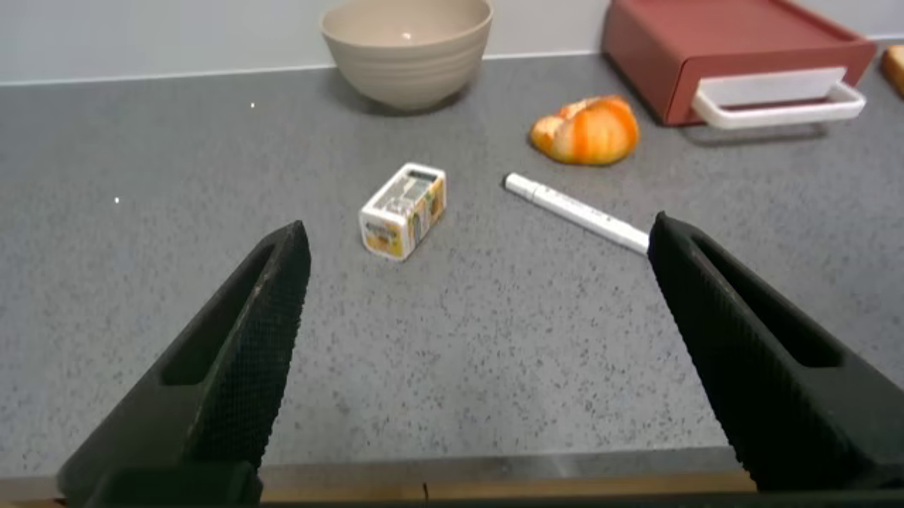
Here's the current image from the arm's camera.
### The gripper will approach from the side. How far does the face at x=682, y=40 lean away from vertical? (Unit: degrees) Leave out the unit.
88

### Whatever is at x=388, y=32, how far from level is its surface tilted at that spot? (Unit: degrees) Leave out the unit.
55

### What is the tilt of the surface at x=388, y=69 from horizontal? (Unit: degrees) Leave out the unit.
76

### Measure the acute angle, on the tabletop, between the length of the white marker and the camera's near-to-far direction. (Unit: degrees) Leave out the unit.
46

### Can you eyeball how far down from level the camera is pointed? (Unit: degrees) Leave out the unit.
45

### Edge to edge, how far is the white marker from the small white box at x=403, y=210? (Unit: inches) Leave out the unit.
2.5

